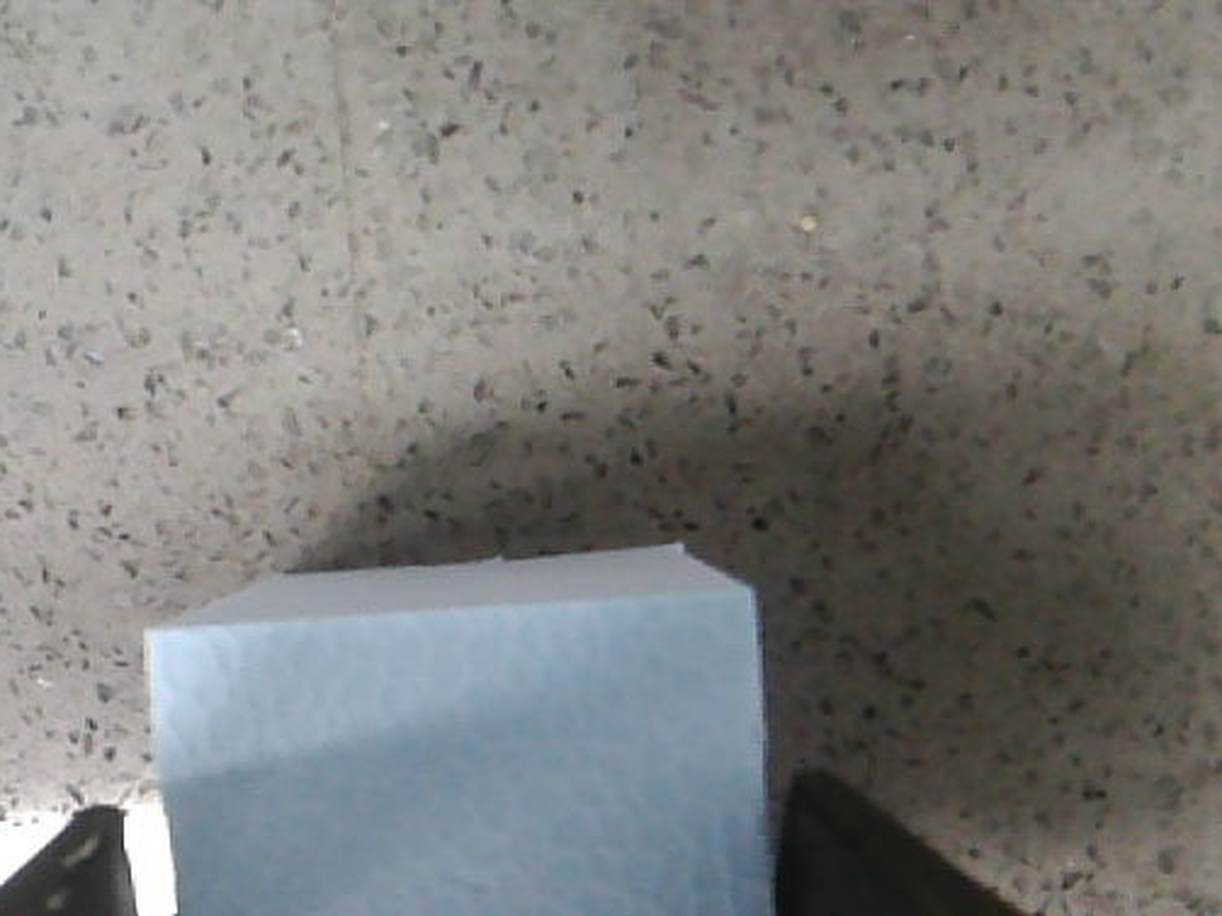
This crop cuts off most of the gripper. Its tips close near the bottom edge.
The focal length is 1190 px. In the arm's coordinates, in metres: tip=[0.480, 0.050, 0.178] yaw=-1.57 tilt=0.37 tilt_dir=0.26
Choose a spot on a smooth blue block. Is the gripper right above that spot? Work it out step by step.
Smooth blue block: at (462, 790)
Going straight down, the gripper lands at: (479, 879)
Gap right in the picture ≈ -0.002 m
Gap up in the picture ≈ 0.008 m
Picture right, in the arm's axes = (cos(yaw), sin(yaw)) = (cos(-1.57), sin(-1.57)) = (0.001, -1.000)
Picture up, in the arm's axes = (-sin(yaw), cos(yaw)) = (1.000, 0.001)
Move = gap right × picture right + gap up × picture up = -0.002 × (0.001, -1.000) + 0.008 × (1.000, 0.001) = (0.008, 0.002) m
New position = tip + move = (0.480, 0.050) + (0.008, 0.002) = (0.488, 0.052) m
Distance to move = √(0.008² + 0.002²) = 0.008 m
Lined up (within 0.02 m)? 0.008 < 0.02, so yes
